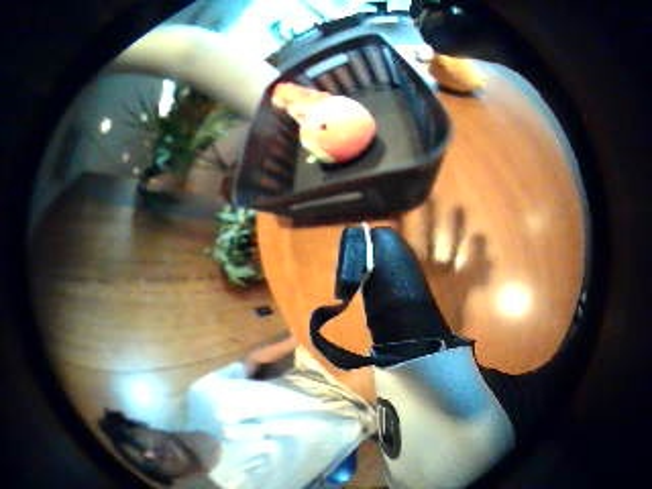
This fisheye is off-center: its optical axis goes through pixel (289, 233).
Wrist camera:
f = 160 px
Query: Distance of the spot at (363, 221) from the lens? (Unit: m)
Result: I'd say 0.248 meters.
Query: Estimate how far from the lens the spot at (306, 333) is. (Unit: m)
Result: Its depth is about 0.288 meters.
Query: Tell me how far it is between the spot at (363, 221) and the spot at (306, 333). (Unit: m)
Result: roughly 0.245 meters
